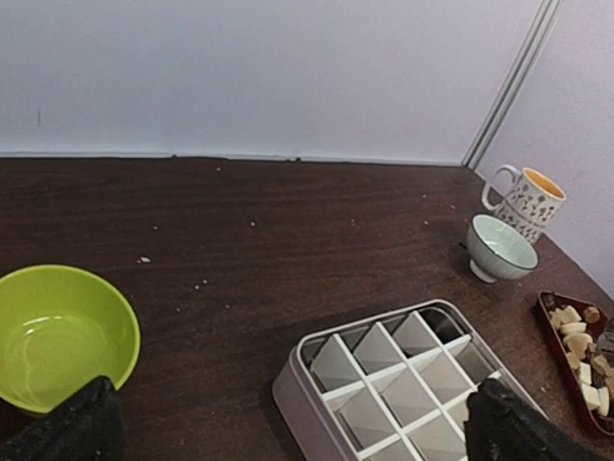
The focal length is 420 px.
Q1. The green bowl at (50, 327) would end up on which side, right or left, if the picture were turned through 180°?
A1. right

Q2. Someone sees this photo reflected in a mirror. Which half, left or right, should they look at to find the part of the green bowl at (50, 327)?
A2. right

